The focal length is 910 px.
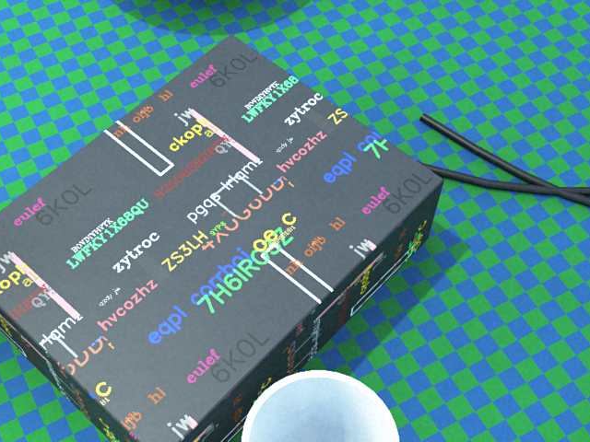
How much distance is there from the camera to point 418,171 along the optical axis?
0.504 m

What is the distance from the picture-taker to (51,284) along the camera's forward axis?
18.10 inches

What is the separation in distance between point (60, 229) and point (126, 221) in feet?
0.116

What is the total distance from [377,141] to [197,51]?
0.600 feet

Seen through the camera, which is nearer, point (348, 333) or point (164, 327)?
point (164, 327)

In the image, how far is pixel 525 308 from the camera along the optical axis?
532 mm

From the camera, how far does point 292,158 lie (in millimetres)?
507

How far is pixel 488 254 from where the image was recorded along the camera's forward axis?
0.551 meters

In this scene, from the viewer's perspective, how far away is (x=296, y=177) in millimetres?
500

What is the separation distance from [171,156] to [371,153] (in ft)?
0.370

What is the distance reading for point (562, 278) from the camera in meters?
0.543

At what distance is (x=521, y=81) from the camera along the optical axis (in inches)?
24.68

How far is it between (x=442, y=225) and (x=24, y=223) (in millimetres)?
249

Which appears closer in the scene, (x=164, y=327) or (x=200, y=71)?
(x=164, y=327)

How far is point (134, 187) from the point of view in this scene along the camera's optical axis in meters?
0.494

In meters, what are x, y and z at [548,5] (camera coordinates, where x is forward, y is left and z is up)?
(0.667, -0.185, 0.157)

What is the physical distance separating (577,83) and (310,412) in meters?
0.328

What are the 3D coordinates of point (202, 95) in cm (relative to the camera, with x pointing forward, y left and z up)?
(53.1, 5.4, 7.4)

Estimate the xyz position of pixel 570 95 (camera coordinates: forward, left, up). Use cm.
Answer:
(62.1, -18.6, 8.5)

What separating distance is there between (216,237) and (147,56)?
0.207 metres
